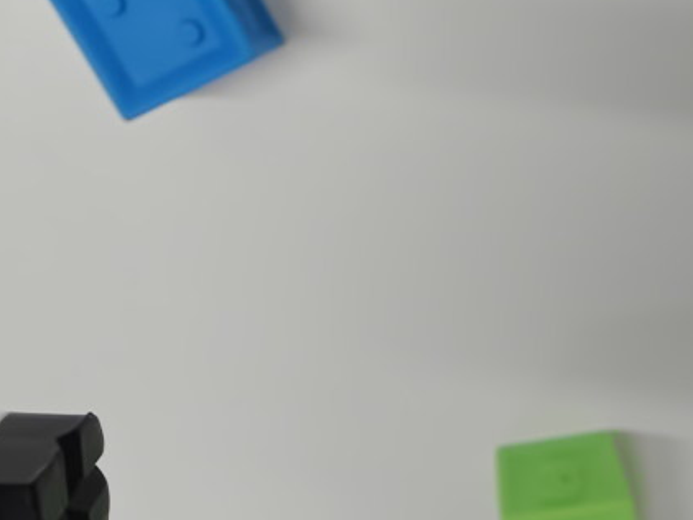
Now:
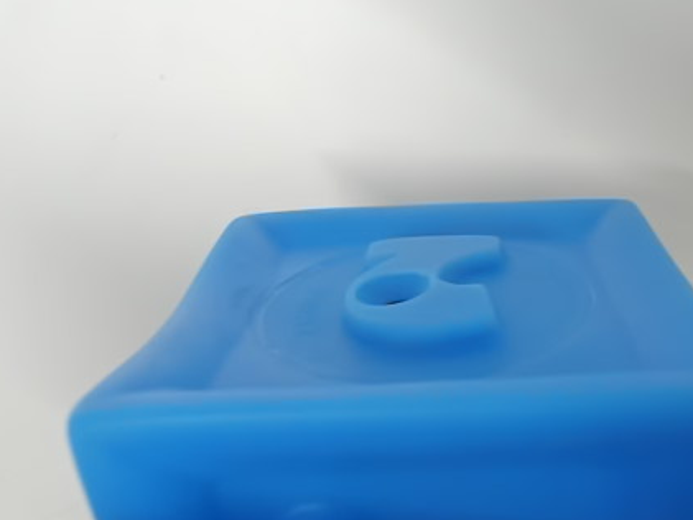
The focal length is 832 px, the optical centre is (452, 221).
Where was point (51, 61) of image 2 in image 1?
out of view
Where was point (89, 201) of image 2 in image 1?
[40, 25]
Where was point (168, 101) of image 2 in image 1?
out of view
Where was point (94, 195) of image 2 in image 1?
[40, 21]
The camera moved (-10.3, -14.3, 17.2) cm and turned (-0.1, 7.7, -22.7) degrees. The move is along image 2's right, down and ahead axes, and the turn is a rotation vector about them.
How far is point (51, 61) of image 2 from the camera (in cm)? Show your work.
Match in image 1: out of view, so can't triangulate
Depth by eye ≈ 13.8 cm
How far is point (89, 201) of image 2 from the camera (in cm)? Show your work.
Match in image 1: (40, 25)
Lens distortion: small
With the camera's turn undone = (40, 25) rotated by (0.1, -7.7, 22.7) degrees = (13, -168)
Shift in y = -168 - 201 = -369 px
Pixels from centre = -168 - 221 = -389 px
Depth = (focal length · move down - pixels from centre · move ahead) / shift = (832 · (-14.3) - (-389) · 17.2) / (-369) = (-11897.6 - (-6690.8)) / (-369) = -5206.8 / (-369) = 14.1 cm
